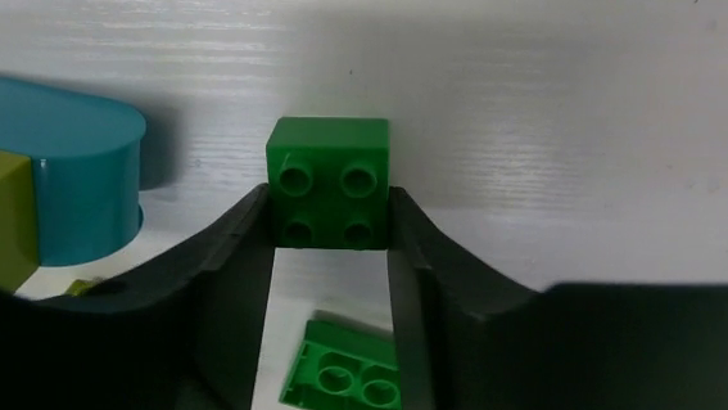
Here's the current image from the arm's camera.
1. If the gripper were to line up with the light blue bin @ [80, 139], would it shift left or right?
[A] right
[B] left
B
2. distance camera the light blue bin
[A] 12 cm
[B] 22 cm
A
